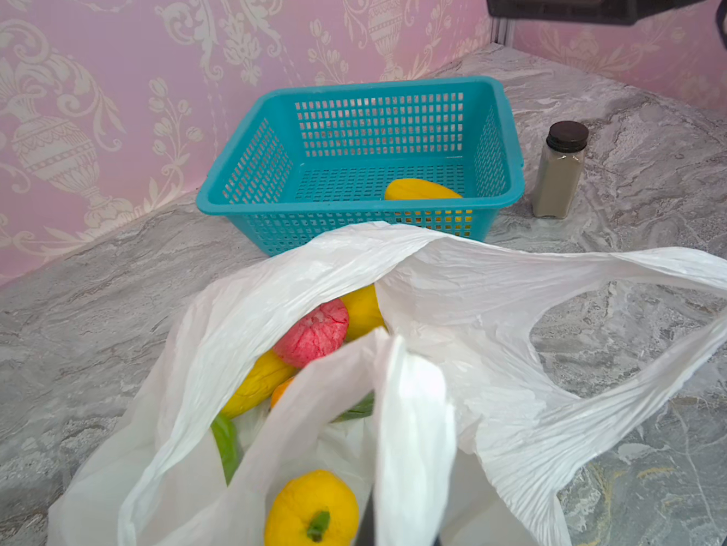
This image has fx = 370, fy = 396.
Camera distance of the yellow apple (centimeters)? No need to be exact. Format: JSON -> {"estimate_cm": 24}
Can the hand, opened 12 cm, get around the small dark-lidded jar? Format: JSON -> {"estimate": true}
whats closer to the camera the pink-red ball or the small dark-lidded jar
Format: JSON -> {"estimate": "pink-red ball"}
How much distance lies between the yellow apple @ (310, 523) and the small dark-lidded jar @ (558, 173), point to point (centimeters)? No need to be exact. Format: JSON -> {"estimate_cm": 41}
